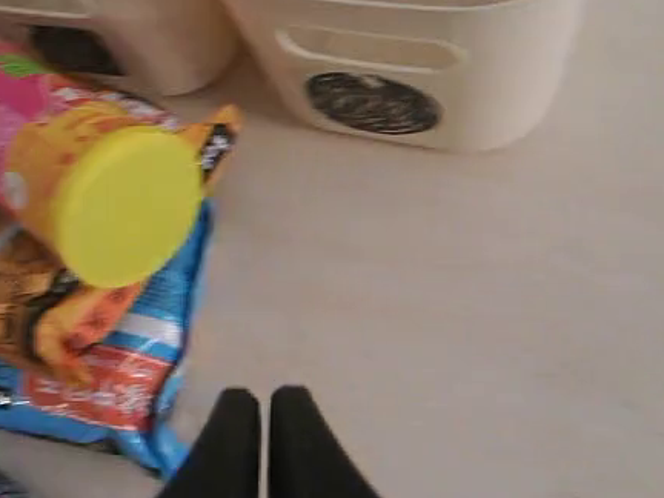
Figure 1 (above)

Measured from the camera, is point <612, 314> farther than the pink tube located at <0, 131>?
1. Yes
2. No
1.
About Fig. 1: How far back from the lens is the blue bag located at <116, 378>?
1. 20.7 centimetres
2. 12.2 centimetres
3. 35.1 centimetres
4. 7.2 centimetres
3.
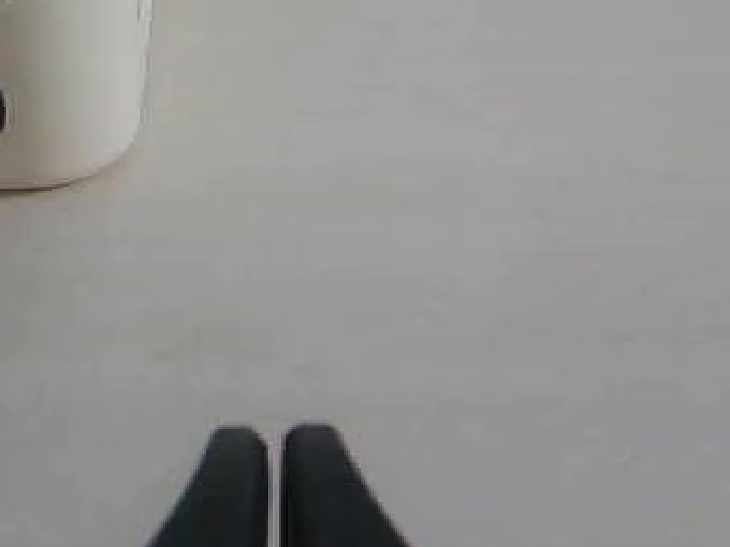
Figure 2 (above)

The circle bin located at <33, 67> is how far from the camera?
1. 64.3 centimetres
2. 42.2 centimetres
2.
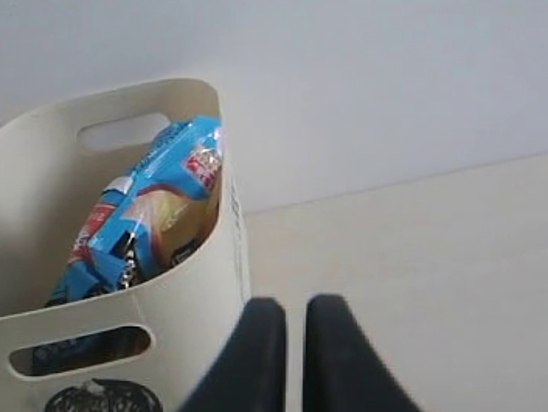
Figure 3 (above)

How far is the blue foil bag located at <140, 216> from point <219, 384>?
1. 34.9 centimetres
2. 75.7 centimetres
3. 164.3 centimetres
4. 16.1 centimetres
1.
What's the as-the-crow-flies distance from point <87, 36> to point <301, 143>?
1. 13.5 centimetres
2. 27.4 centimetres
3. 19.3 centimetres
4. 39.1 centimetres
3.
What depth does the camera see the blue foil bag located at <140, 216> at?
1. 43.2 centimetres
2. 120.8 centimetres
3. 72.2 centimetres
1.
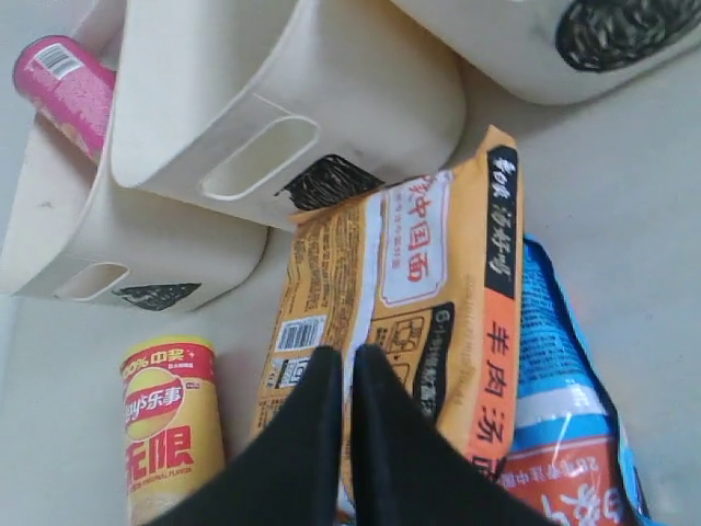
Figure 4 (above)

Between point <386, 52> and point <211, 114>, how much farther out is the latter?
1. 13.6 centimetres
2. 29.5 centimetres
1.
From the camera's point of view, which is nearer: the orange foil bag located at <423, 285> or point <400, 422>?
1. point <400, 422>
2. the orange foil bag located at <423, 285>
1.
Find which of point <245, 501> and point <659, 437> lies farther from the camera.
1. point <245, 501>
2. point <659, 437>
2.
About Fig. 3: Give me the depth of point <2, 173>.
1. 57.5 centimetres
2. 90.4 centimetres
1.
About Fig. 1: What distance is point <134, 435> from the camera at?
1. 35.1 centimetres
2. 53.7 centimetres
1.
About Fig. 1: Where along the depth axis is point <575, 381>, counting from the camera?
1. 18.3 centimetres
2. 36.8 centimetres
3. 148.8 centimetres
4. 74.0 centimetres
2.
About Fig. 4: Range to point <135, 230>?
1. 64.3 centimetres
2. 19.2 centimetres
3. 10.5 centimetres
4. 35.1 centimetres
4.
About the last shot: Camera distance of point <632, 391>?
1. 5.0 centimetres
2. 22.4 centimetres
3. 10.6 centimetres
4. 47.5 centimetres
2.
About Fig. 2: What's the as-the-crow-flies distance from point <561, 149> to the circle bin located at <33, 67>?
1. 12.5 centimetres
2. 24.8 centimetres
2.
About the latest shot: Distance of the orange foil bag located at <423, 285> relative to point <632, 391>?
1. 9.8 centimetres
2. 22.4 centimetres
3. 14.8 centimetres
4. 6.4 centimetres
1.
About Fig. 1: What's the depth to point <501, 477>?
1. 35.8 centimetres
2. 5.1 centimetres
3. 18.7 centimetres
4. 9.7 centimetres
1.
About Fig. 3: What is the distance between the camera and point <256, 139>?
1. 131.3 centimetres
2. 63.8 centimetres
2.
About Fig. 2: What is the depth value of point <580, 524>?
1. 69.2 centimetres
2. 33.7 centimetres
2.
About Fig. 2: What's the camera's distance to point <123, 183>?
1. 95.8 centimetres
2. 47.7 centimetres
2.
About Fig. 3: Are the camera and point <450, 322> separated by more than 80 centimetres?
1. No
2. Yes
1.
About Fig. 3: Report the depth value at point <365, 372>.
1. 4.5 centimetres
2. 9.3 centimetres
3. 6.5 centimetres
2.
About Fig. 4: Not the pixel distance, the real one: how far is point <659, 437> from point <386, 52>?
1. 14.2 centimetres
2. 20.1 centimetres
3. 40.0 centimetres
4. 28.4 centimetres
2.
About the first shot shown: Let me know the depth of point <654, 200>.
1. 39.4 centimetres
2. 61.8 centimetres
1.
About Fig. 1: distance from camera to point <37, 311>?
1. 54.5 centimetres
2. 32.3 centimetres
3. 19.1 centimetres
2.
